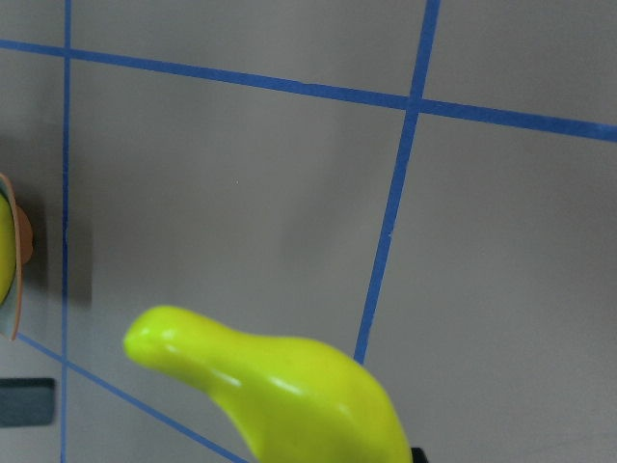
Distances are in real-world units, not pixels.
Q: distance between the point at (278, 267) and the point at (359, 249)? Around 8.5 cm
am i right that the point at (9, 285) is further from camera than the point at (359, 249)
True or false? True
Can you tell if the point at (537, 356) is closer to the camera than the point at (226, 48)? True or false? True
Estimate the true distance between the point at (537, 356) and the point at (523, 130). Around 16.6 cm
What is the Euclidean distance between the point at (9, 285) and the point at (451, 65)? Around 53.7 cm
Find which of the point at (523, 130) and the point at (278, 267) lies farther from the camera. The point at (278, 267)
Compute the depth of the point at (451, 65) in camera coordinates. Around 32.3 cm
